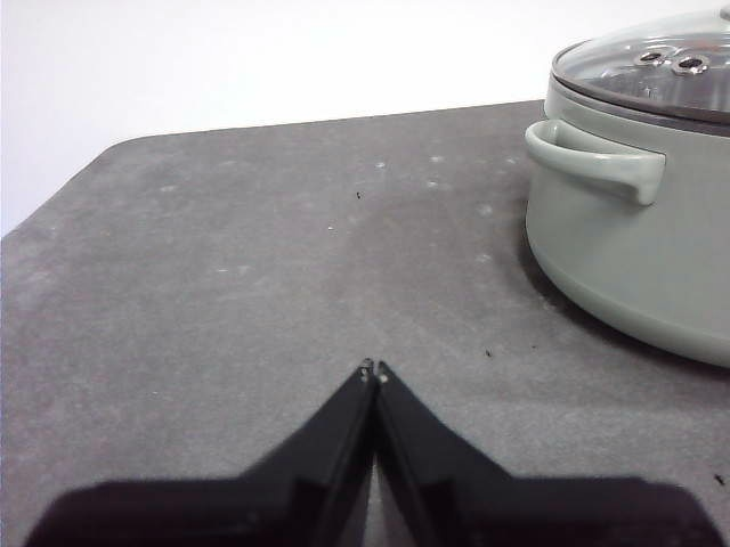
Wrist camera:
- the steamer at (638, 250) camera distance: 26 cm
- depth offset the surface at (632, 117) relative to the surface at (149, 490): 19 cm
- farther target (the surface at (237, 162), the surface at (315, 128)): the surface at (315, 128)
